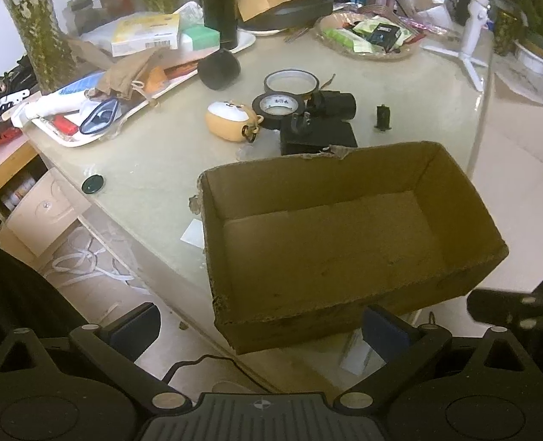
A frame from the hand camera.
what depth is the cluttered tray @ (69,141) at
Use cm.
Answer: 37.7
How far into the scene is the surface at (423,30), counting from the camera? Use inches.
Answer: 25.6
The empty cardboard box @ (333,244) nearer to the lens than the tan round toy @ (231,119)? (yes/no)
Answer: Yes
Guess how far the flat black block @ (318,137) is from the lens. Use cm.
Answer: 35.1
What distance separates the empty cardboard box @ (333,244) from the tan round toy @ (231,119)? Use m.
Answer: 0.188
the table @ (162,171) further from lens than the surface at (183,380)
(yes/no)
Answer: No
